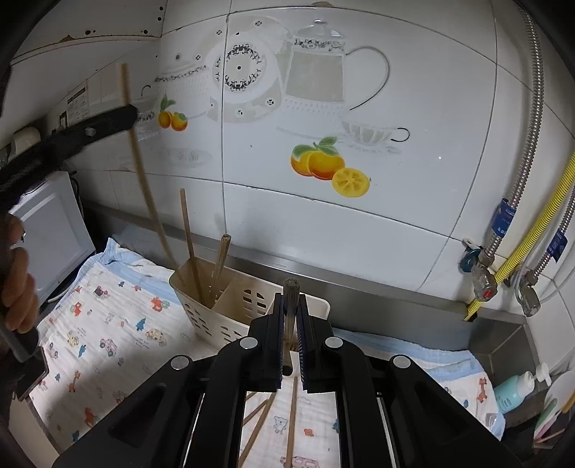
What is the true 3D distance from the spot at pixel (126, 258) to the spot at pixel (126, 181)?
18.7 cm

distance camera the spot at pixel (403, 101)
17.5 cm

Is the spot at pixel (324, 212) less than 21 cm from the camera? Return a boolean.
False

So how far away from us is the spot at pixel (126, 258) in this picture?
43.7 cm

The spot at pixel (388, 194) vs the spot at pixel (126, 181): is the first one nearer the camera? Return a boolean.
True

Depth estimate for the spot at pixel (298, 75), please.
19.3 cm

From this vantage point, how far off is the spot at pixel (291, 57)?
18.1 cm

